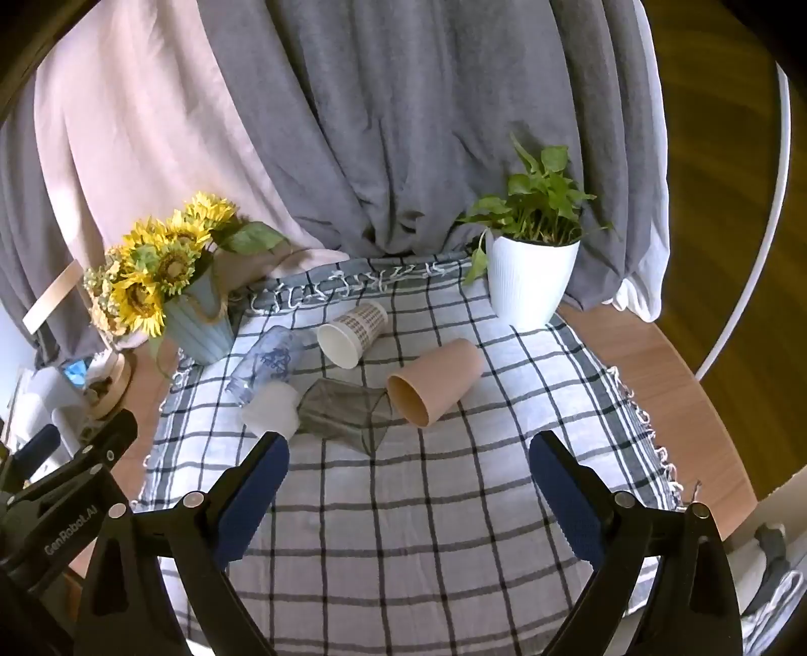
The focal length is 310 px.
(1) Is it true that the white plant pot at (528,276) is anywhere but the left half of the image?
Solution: yes
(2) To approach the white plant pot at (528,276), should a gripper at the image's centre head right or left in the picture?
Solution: right
